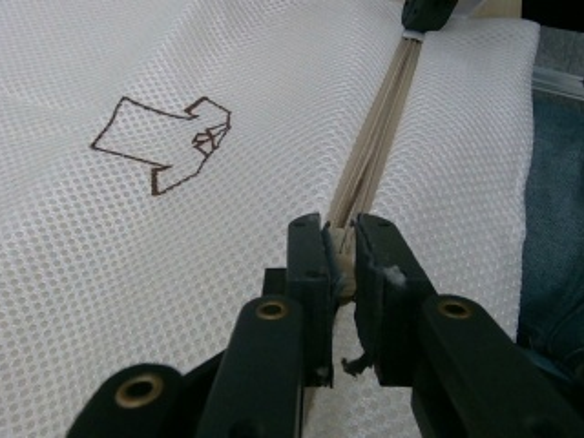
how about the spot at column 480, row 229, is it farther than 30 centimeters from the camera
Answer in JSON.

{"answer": false}

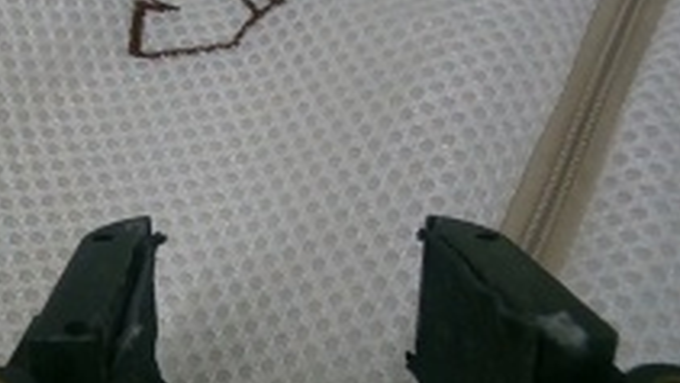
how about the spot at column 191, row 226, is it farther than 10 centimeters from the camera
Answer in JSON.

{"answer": true}

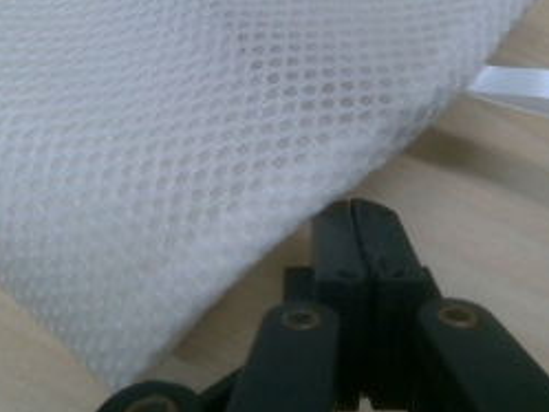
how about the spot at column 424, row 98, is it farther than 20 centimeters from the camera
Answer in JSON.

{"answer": false}

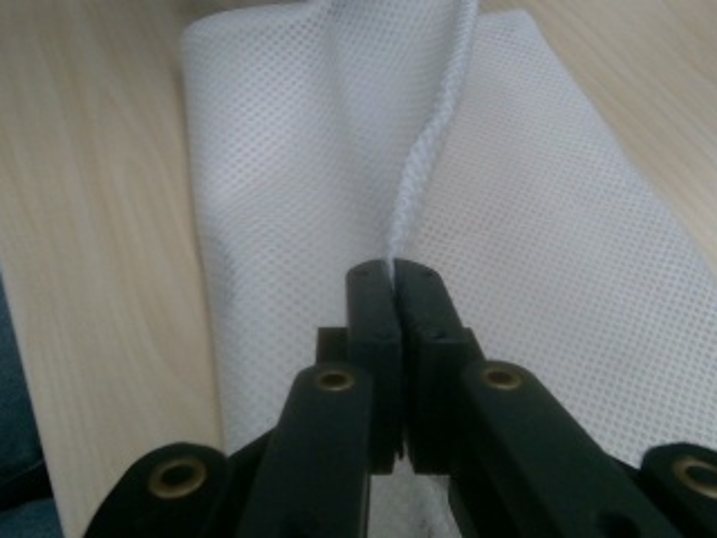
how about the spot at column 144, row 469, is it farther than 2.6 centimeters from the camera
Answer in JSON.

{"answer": true}

